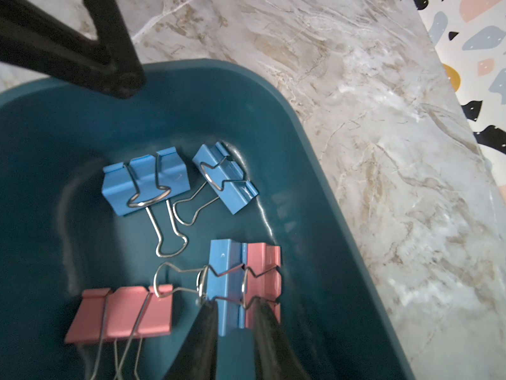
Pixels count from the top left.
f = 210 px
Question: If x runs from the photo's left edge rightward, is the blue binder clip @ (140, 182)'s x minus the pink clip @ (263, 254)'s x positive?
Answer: no

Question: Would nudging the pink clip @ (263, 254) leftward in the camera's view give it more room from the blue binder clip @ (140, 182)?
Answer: no

